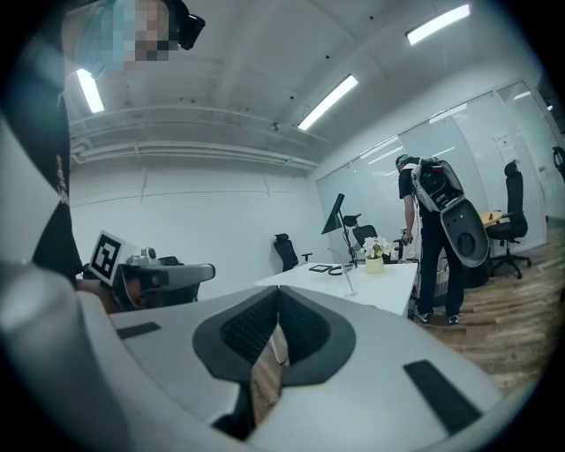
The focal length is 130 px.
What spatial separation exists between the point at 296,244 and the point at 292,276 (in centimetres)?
209.7

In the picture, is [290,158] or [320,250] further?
[320,250]

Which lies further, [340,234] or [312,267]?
[340,234]

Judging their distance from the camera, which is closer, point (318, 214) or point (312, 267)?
point (312, 267)

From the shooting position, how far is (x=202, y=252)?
209.3cm

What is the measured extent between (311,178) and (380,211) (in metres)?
2.074

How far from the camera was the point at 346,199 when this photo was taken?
9.335 ft

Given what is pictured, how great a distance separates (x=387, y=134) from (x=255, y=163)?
113.63 inches

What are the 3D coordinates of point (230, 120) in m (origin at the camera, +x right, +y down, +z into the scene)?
(-1.111, -2.207, 2.324)

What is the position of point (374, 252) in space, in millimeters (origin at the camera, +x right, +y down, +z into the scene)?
(493, 152, 626)

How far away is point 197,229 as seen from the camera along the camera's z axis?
2136 mm

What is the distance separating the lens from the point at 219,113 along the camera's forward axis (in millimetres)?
2115

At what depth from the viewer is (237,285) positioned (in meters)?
2.236

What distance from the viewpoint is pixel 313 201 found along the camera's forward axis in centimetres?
359.1

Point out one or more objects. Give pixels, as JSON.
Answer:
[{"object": "cup", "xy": [347, 281]}]

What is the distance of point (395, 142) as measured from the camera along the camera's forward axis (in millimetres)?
1770

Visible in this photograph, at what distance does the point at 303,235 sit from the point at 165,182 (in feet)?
10.309

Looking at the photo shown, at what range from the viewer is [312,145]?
3390mm
